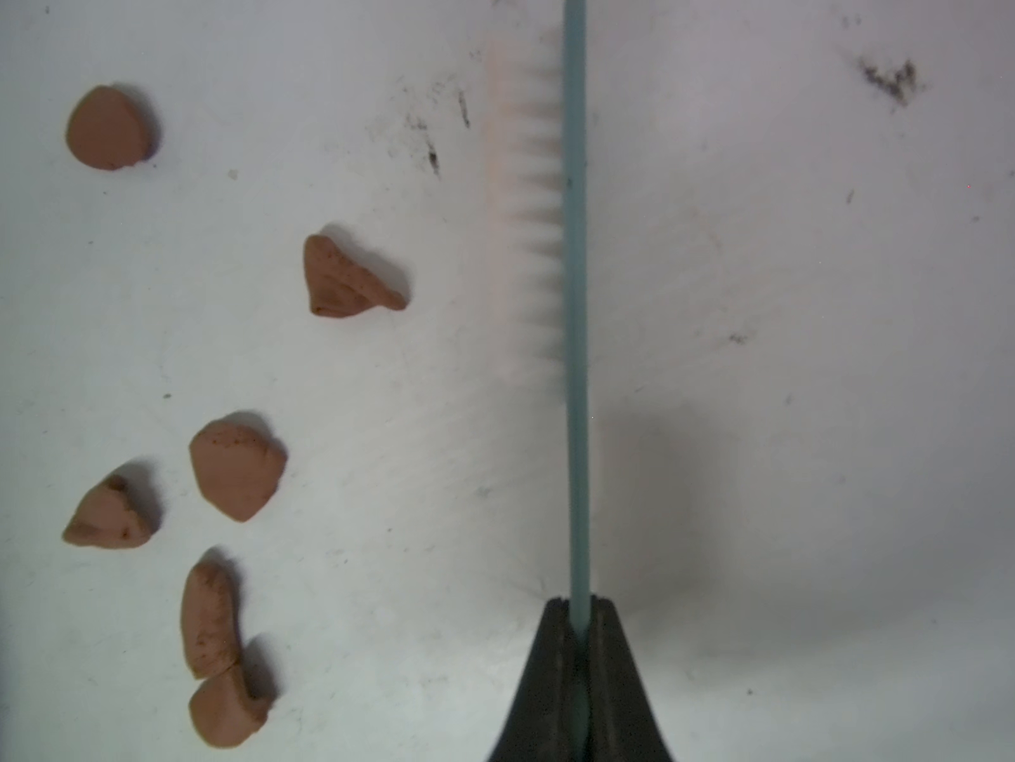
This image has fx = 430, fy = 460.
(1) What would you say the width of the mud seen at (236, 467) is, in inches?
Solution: ~1 in
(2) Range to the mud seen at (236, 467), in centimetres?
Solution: ~12 cm
